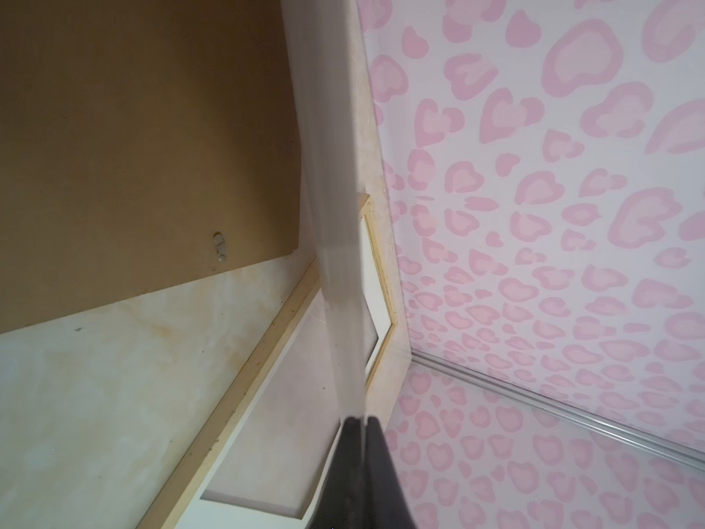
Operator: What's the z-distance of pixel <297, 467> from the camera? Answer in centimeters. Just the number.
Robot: 43.6
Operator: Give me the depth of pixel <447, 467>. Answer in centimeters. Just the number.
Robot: 80.1
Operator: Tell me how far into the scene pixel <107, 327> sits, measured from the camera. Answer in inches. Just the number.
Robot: 7.5
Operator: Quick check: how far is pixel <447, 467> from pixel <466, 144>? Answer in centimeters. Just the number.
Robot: 78.0
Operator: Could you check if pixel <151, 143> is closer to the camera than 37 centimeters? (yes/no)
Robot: Yes
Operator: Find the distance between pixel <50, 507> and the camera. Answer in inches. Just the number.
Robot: 7.2
